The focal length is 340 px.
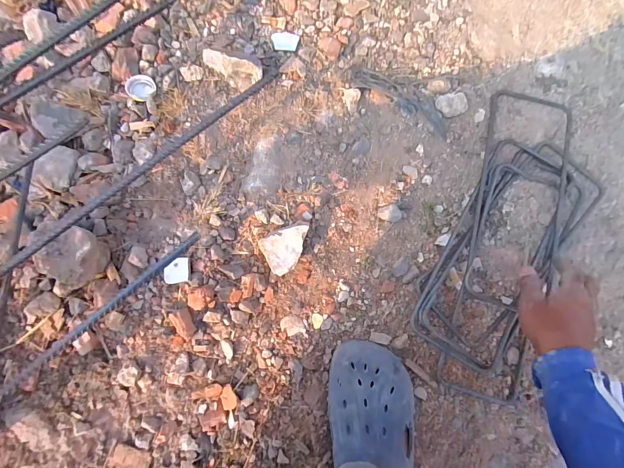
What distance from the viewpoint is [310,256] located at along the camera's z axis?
0.518 m

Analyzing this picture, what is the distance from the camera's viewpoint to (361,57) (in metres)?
0.556

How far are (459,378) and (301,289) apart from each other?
266mm

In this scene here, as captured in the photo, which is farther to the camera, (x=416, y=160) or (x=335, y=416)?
(x=416, y=160)

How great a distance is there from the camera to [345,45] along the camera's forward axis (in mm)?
561

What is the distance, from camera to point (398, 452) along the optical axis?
1.417 feet

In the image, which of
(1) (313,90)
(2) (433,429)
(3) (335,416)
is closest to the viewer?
(3) (335,416)

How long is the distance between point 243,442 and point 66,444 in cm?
22.9

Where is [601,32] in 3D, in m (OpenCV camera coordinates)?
(0.518, -0.361, 0.612)

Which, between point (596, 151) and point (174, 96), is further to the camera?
point (596, 151)

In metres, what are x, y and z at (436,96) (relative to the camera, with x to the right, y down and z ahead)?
(0.203, -0.225, 0.558)

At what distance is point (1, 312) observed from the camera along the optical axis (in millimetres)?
461

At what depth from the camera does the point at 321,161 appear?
1.745ft

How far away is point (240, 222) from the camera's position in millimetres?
504

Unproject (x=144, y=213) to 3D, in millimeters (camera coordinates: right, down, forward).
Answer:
(-250, -31, 510)

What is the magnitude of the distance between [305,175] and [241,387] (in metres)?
0.321

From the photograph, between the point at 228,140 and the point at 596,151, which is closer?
the point at 228,140

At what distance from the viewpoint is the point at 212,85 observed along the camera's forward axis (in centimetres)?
52.8

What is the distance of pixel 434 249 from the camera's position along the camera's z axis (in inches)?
20.92

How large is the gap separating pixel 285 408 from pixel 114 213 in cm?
37.4

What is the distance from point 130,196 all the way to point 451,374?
540 mm

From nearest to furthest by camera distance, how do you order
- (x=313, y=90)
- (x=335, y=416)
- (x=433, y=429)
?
(x=335, y=416) → (x=433, y=429) → (x=313, y=90)

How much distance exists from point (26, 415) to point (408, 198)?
1.978 ft
